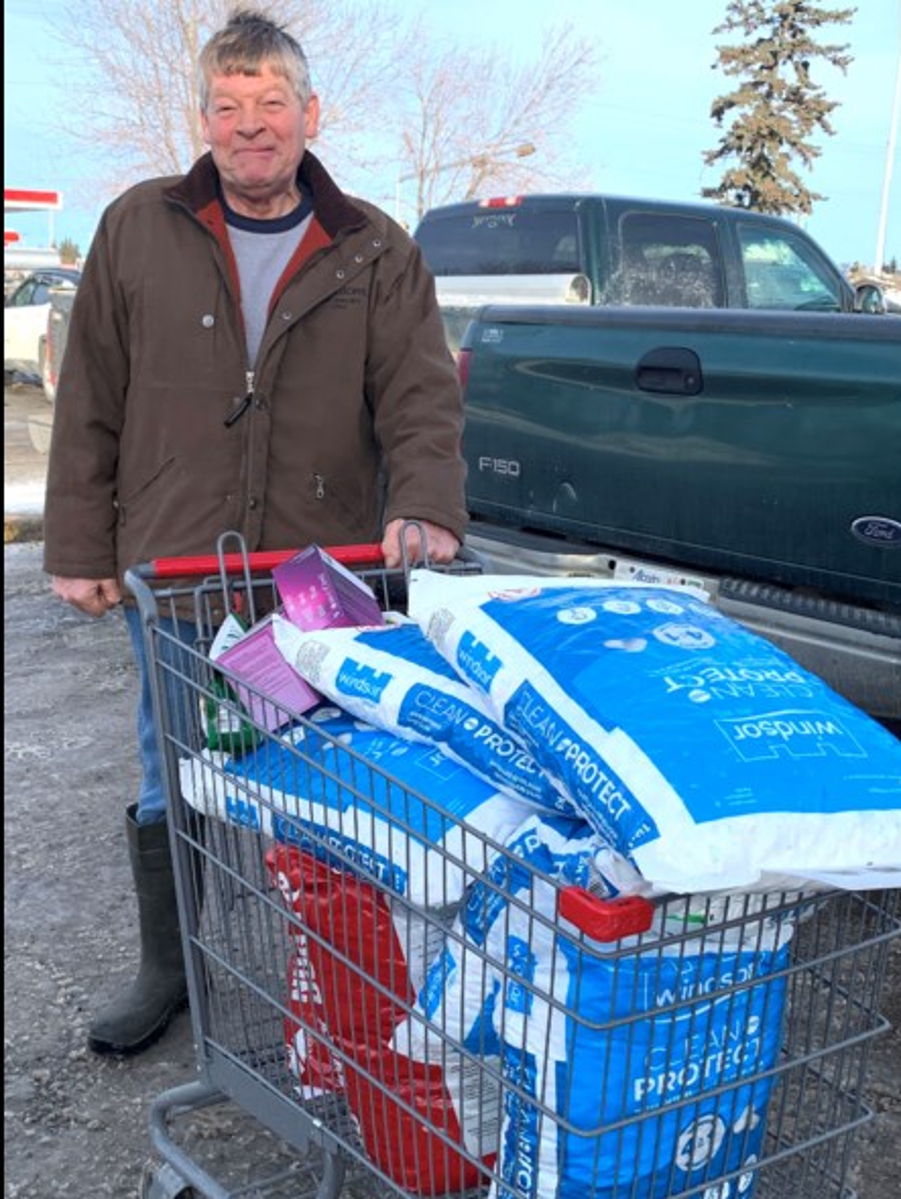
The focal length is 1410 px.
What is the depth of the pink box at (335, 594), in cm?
220.3
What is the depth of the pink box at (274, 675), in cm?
213.7
